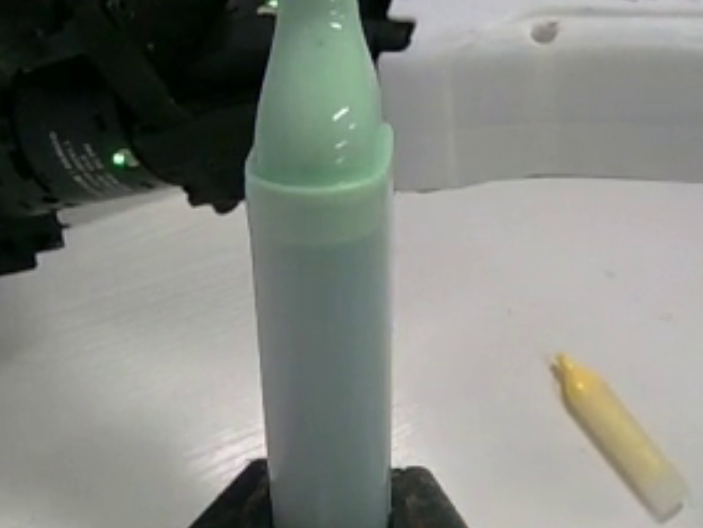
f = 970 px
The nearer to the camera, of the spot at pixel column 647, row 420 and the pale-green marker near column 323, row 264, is the pale-green marker near column 323, row 264.
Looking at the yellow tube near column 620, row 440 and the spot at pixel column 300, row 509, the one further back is the yellow tube near column 620, row 440.
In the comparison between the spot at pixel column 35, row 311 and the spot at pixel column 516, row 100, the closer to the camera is the spot at pixel column 516, row 100.
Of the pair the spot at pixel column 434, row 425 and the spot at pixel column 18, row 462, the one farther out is the spot at pixel column 434, row 425.
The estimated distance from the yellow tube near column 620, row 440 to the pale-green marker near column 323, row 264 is 17.7 in.
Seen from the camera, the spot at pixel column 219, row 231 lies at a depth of 21.0 in.
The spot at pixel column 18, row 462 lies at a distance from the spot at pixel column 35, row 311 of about 3.2 in.
